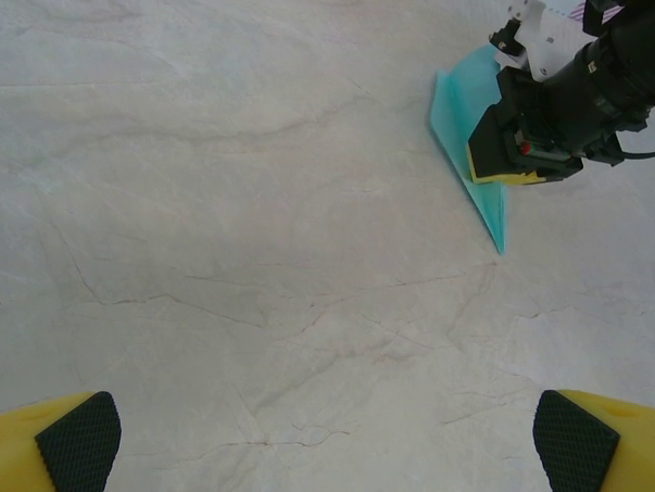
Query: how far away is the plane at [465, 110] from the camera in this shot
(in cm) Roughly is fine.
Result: 40 cm
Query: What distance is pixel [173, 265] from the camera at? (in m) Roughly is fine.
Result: 0.26 m
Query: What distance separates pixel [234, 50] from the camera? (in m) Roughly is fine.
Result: 0.36 m
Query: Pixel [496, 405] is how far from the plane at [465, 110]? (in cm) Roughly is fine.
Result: 26 cm
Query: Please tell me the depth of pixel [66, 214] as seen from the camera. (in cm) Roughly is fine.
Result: 25 cm
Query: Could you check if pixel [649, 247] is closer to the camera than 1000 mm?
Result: yes
